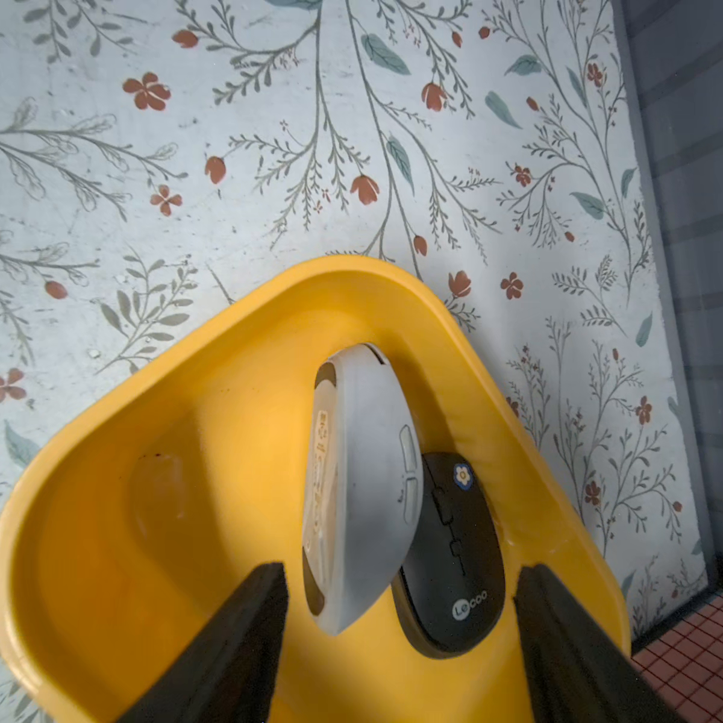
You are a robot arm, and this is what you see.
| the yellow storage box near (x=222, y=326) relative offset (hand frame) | 6.0 cm to the left, 3.7 cm up, 5.7 cm forward |
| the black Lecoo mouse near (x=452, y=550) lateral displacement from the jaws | 2.1 cm to the right |
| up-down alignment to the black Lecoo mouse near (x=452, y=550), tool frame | 7.7 cm down |
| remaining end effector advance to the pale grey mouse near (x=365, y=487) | 4.5 cm |
